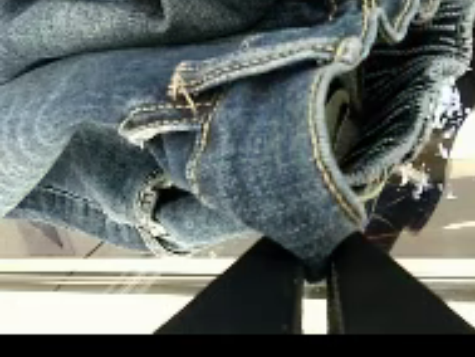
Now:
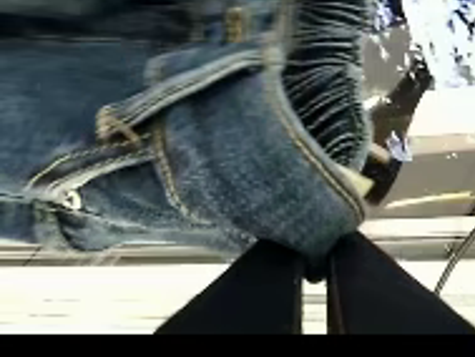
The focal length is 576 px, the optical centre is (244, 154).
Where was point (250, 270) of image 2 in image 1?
on the gripper
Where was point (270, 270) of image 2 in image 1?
on the gripper
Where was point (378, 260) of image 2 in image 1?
on the gripper
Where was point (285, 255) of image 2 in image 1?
on the gripper
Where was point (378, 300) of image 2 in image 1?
on the gripper
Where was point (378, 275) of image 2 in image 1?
on the gripper
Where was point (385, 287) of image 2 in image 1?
on the gripper
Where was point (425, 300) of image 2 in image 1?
on the gripper
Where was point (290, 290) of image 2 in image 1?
on the gripper
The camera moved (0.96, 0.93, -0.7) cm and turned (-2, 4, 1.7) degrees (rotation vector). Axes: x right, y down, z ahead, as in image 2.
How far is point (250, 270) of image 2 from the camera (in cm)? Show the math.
Same point in image 1: it moves with the camera, so can't triangulate
Depth ≈ 12.3 cm
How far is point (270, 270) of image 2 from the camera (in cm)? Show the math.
Same point in image 1: it moves with the camera, so can't triangulate
Depth ≈ 12.3 cm
